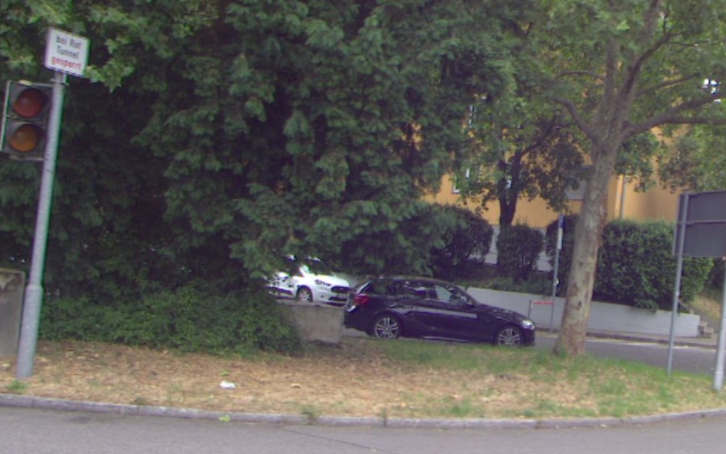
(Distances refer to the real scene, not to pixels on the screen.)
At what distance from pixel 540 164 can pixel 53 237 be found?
2515 centimetres

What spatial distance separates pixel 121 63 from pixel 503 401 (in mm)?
5864

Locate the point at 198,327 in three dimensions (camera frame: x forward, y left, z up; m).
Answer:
(12.32, 2.20, -1.35)

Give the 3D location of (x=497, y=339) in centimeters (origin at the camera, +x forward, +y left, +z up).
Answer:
(1809, -290, -232)

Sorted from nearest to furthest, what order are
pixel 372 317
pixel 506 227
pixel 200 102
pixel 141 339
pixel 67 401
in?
pixel 67 401 < pixel 200 102 < pixel 141 339 < pixel 372 317 < pixel 506 227

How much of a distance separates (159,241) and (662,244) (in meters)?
18.5

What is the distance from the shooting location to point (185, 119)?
421 inches

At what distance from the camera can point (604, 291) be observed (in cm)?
2719

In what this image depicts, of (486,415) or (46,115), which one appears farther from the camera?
(46,115)

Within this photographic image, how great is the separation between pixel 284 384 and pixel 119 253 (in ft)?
11.2

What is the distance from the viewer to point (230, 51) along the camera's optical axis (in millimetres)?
10779

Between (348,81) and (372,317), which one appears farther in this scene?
(372,317)

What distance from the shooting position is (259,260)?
10.8 meters

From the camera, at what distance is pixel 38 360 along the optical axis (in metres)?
10.8

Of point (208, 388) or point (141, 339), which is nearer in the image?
point (208, 388)

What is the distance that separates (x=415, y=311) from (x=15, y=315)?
8742 mm

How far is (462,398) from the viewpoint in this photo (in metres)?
10.7

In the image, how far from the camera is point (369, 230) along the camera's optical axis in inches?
431

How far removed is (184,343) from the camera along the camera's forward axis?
12113mm

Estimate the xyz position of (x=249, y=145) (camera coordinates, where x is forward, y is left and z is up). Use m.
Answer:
(11.87, 1.43, 1.02)

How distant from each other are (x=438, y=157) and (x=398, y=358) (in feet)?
14.0

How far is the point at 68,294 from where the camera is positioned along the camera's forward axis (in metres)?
12.5

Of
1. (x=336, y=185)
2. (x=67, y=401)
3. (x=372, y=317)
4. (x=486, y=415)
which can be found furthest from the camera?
(x=372, y=317)
